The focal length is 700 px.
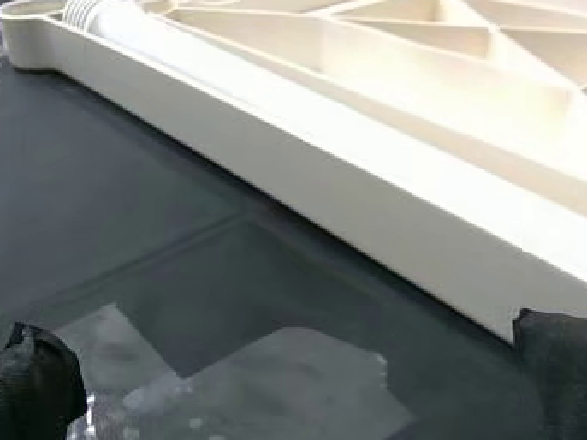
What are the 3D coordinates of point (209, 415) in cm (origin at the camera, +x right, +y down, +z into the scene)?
(-2.5, 6.0, 20.9)

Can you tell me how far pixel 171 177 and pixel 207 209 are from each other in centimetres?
4.0

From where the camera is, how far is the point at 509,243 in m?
0.220

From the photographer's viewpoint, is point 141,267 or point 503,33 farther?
point 503,33

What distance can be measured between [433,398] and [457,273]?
1.88 inches

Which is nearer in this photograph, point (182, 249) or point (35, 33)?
point (182, 249)

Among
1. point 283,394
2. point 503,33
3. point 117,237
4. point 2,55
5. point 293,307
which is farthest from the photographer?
point 2,55

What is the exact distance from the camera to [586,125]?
295 millimetres

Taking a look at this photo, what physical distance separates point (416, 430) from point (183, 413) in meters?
0.070

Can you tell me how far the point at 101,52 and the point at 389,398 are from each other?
292mm

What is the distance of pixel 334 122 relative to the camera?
0.989ft

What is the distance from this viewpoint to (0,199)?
0.333m

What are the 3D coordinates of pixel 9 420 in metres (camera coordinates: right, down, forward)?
(-0.033, 0.023, 0.079)

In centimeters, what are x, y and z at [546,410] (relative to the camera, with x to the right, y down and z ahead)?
(3.5, 2.6, 9.5)

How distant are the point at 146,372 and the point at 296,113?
138mm

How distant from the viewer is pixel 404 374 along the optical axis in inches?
8.75

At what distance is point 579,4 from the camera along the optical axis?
49.7cm

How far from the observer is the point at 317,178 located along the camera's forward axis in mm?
288

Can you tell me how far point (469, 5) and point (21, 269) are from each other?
33.8 centimetres

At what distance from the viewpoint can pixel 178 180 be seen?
1.123ft

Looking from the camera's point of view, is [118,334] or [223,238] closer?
[118,334]

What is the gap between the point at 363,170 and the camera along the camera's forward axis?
265 mm

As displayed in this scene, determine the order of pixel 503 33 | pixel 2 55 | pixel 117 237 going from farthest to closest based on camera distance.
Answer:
pixel 2 55 → pixel 503 33 → pixel 117 237
